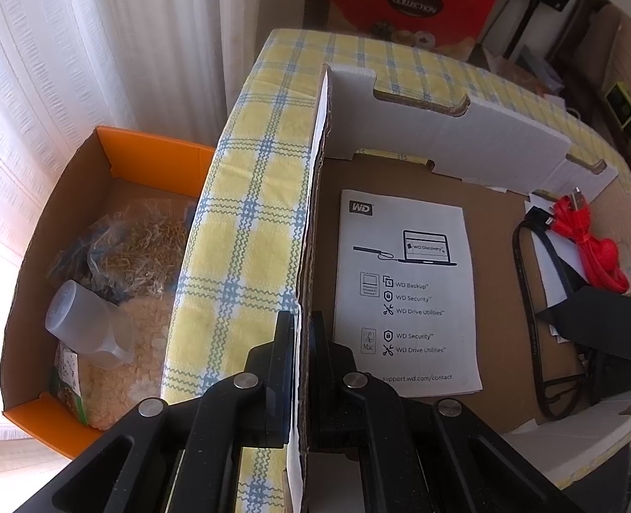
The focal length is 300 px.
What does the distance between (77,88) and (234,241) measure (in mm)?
230

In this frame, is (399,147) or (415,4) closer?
(399,147)

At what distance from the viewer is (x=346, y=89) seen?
0.132 meters

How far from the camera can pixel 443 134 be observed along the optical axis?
0.154 m

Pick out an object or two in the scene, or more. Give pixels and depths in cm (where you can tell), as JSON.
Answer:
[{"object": "black pouch", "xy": [612, 335]}, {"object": "orange-edged carton", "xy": [69, 271], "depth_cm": 23.5}, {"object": "black cable", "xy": [528, 300]}, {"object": "plastic cup", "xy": [88, 326], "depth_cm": 20.4}, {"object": "coiled red USB cable", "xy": [587, 241]}, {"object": "shallow cardboard box", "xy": [489, 122], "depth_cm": 14.1}]

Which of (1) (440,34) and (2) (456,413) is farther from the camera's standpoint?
(1) (440,34)

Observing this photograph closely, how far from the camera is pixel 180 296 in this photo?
5.64 inches

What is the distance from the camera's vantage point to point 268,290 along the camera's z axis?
0.487 feet

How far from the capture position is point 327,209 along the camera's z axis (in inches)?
6.36

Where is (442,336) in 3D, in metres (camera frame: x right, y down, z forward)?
(0.063, 0.040, 0.138)

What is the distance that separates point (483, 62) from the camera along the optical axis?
1.760ft

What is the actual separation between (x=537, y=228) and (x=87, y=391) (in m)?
0.402

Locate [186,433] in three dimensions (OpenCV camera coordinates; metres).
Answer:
(-0.033, 0.047, 0.065)

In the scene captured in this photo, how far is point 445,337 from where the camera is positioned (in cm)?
13.8

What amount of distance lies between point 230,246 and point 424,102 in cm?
12.9

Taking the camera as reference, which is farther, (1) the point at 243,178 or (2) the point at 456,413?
(1) the point at 243,178

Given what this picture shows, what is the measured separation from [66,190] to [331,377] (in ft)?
0.959

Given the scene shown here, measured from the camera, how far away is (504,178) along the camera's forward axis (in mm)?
179
